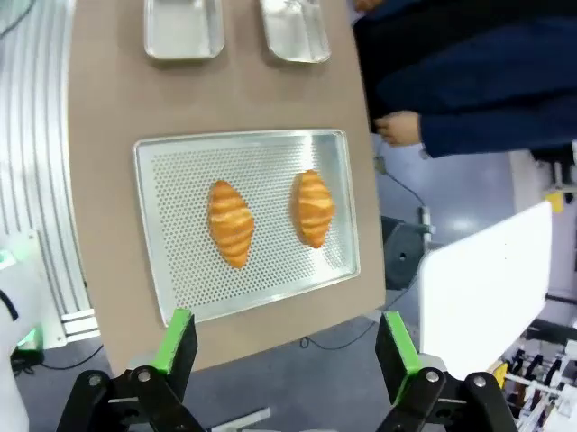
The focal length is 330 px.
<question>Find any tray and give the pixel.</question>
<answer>(180, 234)</answer>
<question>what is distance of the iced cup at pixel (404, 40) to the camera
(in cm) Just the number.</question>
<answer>no iced cup in this image</answer>
